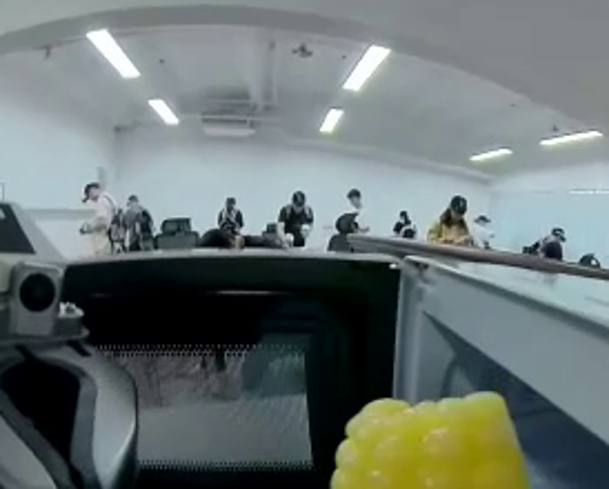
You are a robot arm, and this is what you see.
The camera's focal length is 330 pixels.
How far away does point (201, 134) sit from the point where this was shot? roughly 6.00 m
So how far away from us is point (494, 110) in this picture? roughly 4.18 m
What depth does the camera see point (427, 172) at? roughly 5.83 m
Point (307, 212) is less than 12 m from camera, true? Answer yes or no. yes
Next, the distance between point (312, 72) and point (514, 87). roughly 3.30 m
Can you tell how far point (312, 72) is from the camera? roughly 4.82 m
